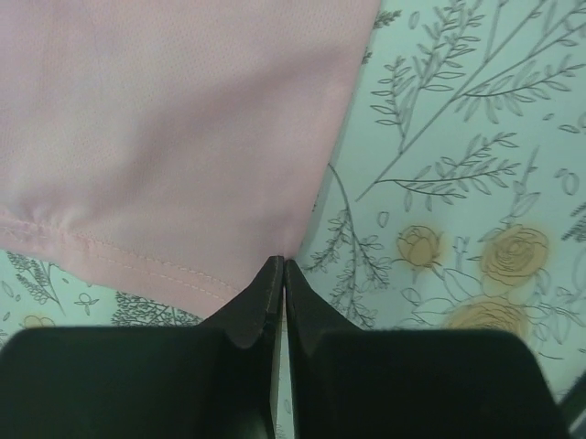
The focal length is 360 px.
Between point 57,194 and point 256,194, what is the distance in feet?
0.280

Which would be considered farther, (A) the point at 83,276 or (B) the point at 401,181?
(A) the point at 83,276

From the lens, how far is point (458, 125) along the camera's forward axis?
12.9 cm

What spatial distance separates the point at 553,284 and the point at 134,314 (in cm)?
19.1

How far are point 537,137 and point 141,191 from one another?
0.153 metres

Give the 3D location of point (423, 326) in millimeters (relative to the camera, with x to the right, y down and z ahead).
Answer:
(64, 48, 165)

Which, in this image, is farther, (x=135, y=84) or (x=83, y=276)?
(x=83, y=276)

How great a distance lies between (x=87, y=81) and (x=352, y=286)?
0.440 feet

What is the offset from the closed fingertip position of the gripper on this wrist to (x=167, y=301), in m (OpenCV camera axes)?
(-0.055, 0.019, 0.020)

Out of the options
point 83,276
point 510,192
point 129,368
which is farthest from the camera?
point 83,276

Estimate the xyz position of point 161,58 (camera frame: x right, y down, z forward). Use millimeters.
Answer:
(-44, -59, 127)

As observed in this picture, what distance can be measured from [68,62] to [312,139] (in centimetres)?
9.4

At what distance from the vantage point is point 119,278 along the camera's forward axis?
16.6 centimetres

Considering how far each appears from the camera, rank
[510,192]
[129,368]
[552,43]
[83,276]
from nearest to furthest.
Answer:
[129,368] < [552,43] < [510,192] < [83,276]

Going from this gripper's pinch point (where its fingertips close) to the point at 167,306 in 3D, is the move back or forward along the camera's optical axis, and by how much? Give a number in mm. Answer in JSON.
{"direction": "forward", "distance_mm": 23}

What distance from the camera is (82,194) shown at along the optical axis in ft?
0.489

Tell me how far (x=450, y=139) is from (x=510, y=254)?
0.188ft

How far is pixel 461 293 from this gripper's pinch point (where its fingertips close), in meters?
0.080

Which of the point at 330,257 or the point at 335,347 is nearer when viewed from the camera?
the point at 335,347

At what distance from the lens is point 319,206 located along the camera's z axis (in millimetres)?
145

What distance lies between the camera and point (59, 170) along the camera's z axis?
0.478 feet

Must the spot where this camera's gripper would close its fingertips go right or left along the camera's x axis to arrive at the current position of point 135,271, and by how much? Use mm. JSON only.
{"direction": "left", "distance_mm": 68}

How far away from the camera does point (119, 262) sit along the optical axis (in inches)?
6.39

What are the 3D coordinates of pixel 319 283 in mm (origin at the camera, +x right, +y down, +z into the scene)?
(15, 27, 160)

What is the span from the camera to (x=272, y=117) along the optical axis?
132 mm

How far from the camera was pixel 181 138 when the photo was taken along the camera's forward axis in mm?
138

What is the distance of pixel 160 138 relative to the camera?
13.8cm
